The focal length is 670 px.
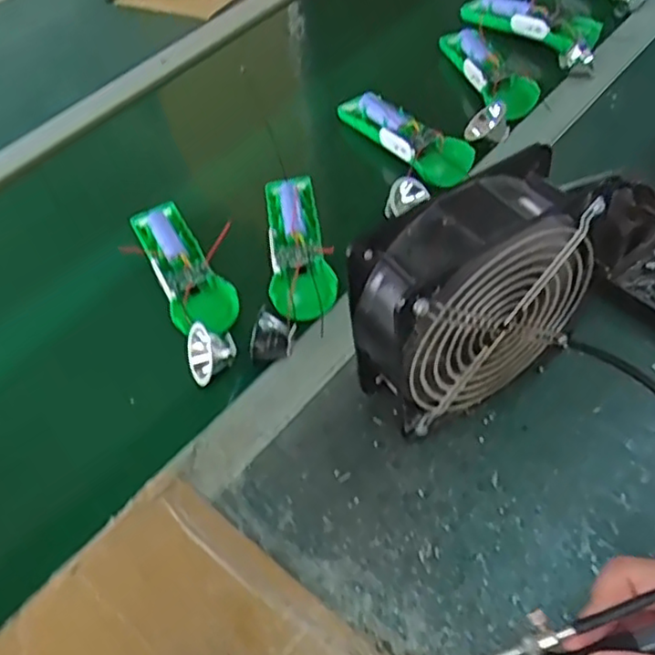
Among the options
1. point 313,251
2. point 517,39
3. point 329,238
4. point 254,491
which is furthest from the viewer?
point 329,238

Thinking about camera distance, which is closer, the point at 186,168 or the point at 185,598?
the point at 185,598

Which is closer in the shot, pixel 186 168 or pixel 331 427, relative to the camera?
pixel 331 427

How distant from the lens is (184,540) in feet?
1.325

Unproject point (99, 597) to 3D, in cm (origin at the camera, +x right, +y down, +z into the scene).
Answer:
(-13.2, 15.7, 38.7)

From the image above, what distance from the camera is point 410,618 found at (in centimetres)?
37.1

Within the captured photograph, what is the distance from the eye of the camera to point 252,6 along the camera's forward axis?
0.726 metres

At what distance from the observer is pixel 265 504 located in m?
0.421

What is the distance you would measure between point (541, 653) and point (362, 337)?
0.188 m

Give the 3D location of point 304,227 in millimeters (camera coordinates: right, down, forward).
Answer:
(-19, -80, 532)

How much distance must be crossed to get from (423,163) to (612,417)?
0.858 feet

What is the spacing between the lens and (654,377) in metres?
0.438

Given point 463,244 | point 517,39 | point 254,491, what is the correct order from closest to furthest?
point 463,244, point 254,491, point 517,39

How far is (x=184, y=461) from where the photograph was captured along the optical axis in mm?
444

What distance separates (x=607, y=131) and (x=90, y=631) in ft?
1.822

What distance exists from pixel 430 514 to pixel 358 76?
52.8cm

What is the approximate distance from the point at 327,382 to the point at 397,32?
401 millimetres

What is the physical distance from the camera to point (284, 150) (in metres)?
0.960

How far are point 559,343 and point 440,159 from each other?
0.646 feet

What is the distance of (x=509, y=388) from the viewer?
45.0 cm

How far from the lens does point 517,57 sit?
2.098 feet

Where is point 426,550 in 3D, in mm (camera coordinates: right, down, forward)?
(58, 131, 393)

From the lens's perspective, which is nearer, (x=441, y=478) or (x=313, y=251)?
(x=441, y=478)
